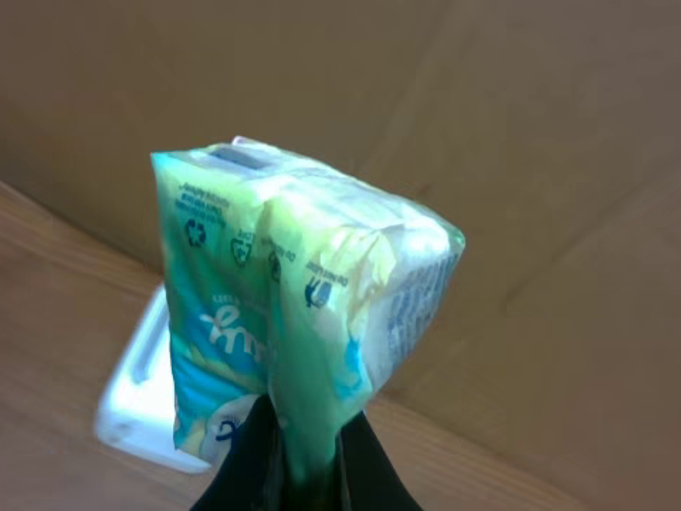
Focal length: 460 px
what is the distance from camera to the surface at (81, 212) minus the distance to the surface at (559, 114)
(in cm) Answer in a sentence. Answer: The depth offset of the surface at (81, 212) relative to the surface at (559, 114) is 22.3 cm.
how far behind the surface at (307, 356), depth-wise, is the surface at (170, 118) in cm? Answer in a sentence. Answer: The depth of the surface at (170, 118) exceeds that of the surface at (307, 356) by 27.1 cm.
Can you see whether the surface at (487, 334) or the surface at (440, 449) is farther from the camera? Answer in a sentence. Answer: Between the surface at (487, 334) and the surface at (440, 449), the more distant from the lens is the surface at (440, 449).
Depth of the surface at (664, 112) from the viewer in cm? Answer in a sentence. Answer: From the viewpoint of this photo, the surface at (664, 112) is 23.1 cm away.
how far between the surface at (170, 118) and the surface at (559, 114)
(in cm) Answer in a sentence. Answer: The actual distance between the surface at (170, 118) and the surface at (559, 114) is close to 26.8 cm.
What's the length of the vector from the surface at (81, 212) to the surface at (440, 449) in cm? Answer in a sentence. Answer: Between the surface at (81, 212) and the surface at (440, 449), the distance is 43.6 cm.
